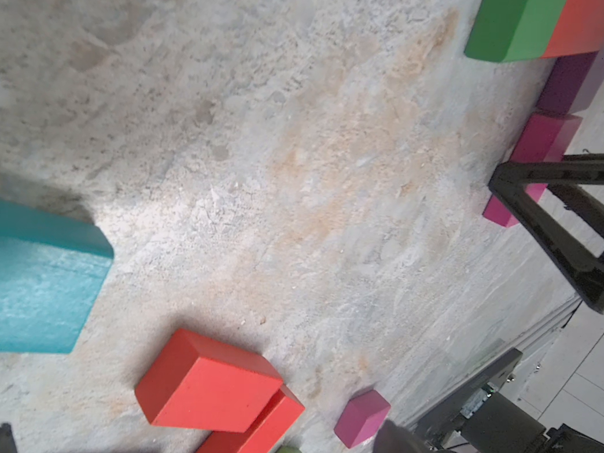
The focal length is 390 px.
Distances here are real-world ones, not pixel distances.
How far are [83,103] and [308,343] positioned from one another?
161 millimetres

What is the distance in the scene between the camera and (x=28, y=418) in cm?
10.3

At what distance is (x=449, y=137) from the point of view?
0.664 feet

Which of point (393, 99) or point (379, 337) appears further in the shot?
point (379, 337)

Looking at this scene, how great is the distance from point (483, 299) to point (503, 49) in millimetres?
259

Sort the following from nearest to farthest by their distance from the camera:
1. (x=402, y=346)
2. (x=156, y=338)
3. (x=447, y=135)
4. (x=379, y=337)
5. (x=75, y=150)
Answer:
(x=75, y=150)
(x=156, y=338)
(x=447, y=135)
(x=379, y=337)
(x=402, y=346)

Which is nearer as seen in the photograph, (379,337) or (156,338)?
(156,338)

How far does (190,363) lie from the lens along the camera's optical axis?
4.93 inches

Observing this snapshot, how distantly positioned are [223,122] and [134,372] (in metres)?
0.086

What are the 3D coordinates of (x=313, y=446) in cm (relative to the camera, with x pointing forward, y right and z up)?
(28.5, 0.5, -14.4)

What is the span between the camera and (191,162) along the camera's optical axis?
0.346 feet

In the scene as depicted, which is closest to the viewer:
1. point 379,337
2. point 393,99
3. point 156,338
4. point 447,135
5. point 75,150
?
point 75,150

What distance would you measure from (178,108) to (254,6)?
0.031 m

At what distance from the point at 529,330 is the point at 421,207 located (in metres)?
0.463

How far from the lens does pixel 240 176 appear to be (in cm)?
12.1

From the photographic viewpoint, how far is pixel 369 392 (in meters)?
0.301

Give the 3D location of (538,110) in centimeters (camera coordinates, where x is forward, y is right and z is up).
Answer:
(25.4, 12.3, 6.0)

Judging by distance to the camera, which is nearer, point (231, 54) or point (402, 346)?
point (231, 54)

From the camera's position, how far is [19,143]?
0.231 ft

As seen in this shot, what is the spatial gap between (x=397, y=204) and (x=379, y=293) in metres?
0.056

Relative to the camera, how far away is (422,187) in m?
0.207

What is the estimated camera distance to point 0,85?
6.4 centimetres

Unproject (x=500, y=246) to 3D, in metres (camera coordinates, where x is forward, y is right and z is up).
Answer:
(0.339, 0.140, -0.013)
